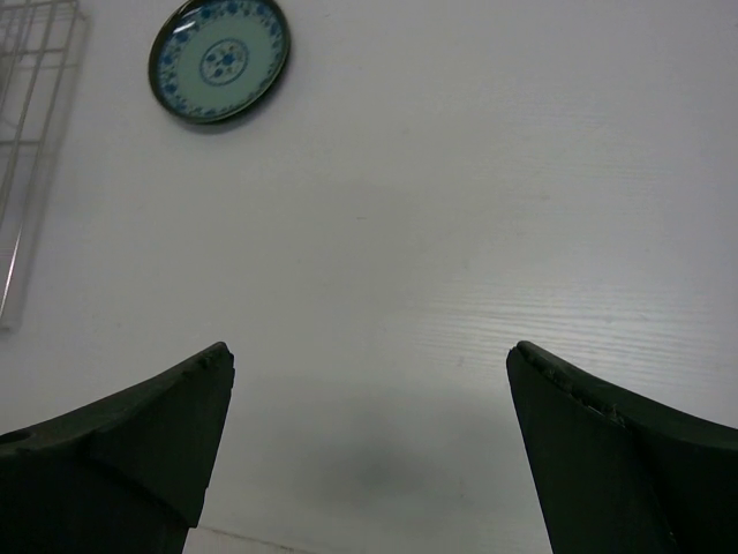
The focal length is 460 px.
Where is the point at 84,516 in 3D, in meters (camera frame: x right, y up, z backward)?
(-0.046, -0.037, -0.073)

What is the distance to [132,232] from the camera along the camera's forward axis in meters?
0.44

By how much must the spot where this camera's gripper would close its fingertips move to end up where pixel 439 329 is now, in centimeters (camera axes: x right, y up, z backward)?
(5.9, -1.0, -20.7)

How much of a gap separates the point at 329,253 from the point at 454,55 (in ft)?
0.68

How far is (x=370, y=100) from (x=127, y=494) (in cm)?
38.5

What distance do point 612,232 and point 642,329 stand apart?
75 mm

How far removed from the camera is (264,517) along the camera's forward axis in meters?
0.36

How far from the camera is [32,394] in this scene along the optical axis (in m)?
0.43

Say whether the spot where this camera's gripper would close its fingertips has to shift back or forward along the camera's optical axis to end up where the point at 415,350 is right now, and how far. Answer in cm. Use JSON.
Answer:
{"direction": "forward", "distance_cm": 20.9}

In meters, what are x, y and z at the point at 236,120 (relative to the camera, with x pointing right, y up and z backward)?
(-0.127, 0.161, -0.437)

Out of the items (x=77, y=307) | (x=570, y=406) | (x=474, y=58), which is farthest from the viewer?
(x=77, y=307)

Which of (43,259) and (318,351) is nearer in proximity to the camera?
(318,351)

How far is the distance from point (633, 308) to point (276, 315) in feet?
0.92

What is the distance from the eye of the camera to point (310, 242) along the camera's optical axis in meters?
0.40

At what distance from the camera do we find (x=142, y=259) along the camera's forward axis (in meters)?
0.43

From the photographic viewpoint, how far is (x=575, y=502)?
0.324 feet

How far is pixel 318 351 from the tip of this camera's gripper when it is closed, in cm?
23.3

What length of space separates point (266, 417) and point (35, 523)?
1.064ft

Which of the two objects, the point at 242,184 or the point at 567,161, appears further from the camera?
the point at 242,184

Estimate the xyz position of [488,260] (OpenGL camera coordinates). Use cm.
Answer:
(9.5, 2.1, -35.7)

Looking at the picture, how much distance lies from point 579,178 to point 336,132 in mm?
211

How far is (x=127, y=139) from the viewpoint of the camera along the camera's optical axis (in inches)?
18.28

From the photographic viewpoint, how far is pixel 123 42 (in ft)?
1.61

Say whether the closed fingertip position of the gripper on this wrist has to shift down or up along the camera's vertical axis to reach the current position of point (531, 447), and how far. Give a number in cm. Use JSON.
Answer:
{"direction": "down", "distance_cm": 2.2}

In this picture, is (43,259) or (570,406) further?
(43,259)

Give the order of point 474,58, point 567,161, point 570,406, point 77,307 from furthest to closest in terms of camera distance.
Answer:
point 77,307 → point 474,58 → point 567,161 → point 570,406

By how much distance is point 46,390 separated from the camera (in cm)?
43.2
